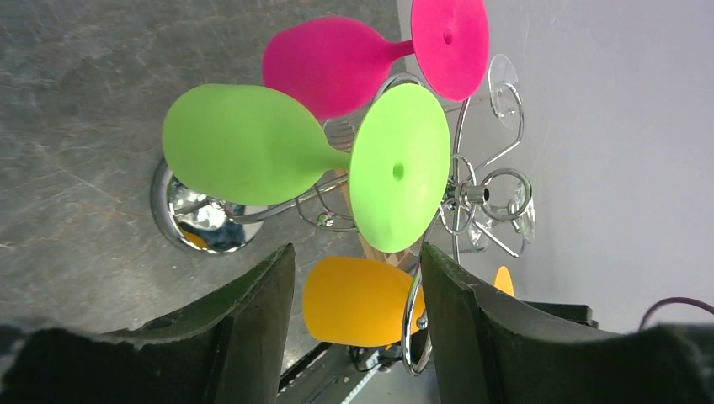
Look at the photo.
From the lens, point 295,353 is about 55.9 centimeters away.
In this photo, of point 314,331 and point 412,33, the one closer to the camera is point 412,33.
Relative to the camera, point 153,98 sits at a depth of 39.6 centimeters.
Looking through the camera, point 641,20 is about 58.6 centimeters away.
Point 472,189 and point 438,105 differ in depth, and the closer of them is point 438,105.
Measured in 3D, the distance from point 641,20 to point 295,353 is 76.7 centimeters.
